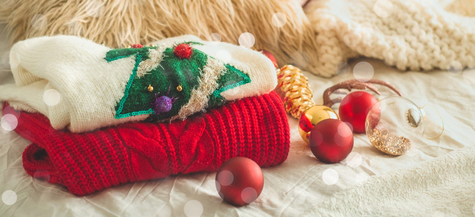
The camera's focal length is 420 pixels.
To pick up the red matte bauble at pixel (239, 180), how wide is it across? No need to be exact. ~5cm.
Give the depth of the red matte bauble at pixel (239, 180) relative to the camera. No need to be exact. ~47cm.
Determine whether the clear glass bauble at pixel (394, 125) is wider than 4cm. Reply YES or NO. YES.
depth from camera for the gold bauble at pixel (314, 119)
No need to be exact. ~61cm.
